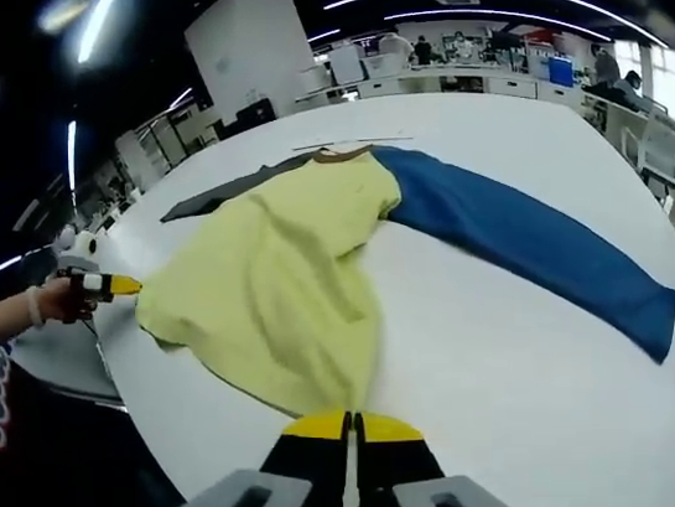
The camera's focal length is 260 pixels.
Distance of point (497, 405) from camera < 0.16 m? Yes
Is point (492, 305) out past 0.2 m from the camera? No
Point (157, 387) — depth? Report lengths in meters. 0.18 m
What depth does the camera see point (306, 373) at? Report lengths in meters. 0.14 m
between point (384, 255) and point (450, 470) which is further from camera Point (384, 255)
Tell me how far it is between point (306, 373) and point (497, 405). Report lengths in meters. 0.11 m
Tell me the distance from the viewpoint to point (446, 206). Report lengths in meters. 0.23 m
